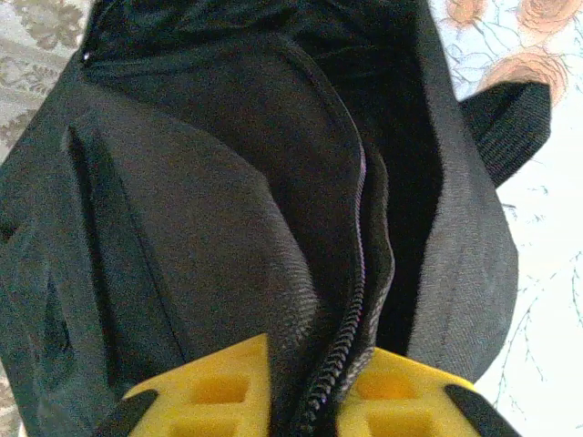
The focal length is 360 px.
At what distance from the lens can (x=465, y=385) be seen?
2.52 inches

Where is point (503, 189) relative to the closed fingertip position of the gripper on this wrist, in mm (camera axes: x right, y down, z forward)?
(107, -50, 89)

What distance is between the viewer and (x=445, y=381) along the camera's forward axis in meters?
0.065

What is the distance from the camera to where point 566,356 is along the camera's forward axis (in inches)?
6.71

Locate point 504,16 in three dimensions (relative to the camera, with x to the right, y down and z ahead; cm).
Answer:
(10.8, -10.4, 18.1)

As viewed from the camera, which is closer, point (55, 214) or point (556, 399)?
point (556, 399)

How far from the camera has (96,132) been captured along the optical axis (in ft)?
0.684

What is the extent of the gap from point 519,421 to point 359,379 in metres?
0.170

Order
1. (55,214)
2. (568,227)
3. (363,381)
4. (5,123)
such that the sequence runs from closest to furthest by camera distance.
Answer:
(363,381)
(568,227)
(55,214)
(5,123)

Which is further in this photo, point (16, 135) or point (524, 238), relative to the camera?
point (16, 135)

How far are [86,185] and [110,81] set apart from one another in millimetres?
72

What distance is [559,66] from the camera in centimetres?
16.9

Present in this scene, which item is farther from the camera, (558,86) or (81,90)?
(81,90)

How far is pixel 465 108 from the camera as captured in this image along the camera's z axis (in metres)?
0.182

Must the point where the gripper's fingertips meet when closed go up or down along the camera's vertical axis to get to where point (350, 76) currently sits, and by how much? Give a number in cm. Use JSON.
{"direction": "up", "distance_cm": 11.1}

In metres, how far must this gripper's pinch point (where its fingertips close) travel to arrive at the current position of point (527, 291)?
0.144

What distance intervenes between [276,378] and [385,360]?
2.4cm

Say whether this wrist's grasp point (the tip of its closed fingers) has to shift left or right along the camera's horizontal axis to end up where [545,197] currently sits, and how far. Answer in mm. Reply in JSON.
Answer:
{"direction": "right", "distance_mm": 122}

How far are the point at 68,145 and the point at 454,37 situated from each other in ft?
0.758

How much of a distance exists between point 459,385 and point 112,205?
7.49 inches

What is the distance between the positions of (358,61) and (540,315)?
6.29 inches

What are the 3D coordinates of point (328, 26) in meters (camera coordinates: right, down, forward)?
(0.019, -0.106, 0.194)

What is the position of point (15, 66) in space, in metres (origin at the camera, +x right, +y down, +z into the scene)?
(-0.320, -0.176, 0.403)

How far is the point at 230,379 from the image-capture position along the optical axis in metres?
0.071

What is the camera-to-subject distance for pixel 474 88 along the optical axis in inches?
7.46

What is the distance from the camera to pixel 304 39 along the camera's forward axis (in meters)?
0.201

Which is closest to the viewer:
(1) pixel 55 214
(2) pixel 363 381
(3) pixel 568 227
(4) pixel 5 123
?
(2) pixel 363 381
